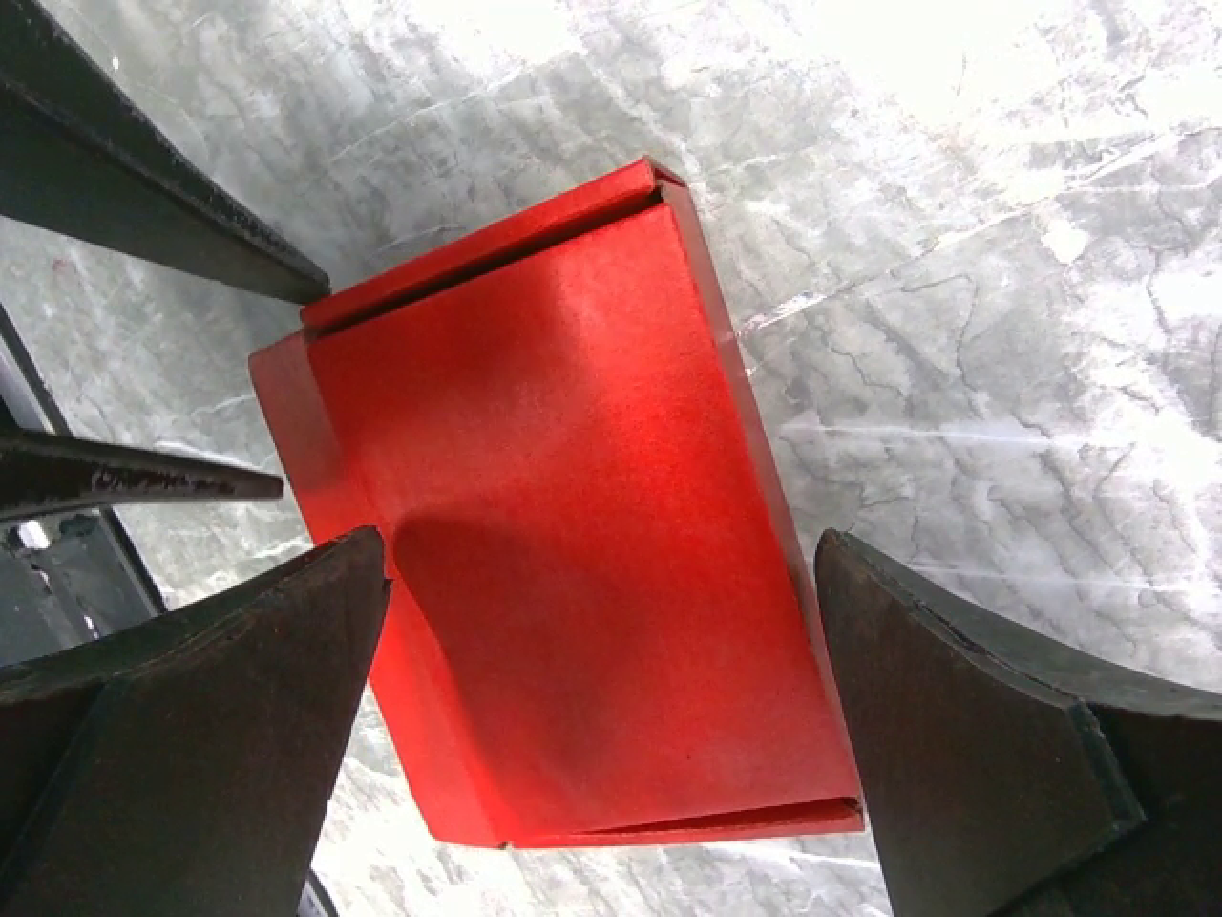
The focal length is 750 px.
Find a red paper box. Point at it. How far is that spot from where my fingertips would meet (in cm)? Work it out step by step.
Where the fingertips would meet: pixel (598, 547), depth: about 14.9 cm
Red paper box: pixel (524, 402), depth: about 14.0 cm
Forward = object depth - fingertip depth = 14.0 - 14.9 = -0.9 cm
Right of the fingertips: about -1.3 cm
Down from the fingertips: about -2.8 cm
Total distance = sqrt(forward^2 + right^2 + down^2) = sqrt((-0.9)^2 + (-1.3)^2 + (-2.8)^2) = 3.2 cm
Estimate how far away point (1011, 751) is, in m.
0.074
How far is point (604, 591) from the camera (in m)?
0.146
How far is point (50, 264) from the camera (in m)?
0.209
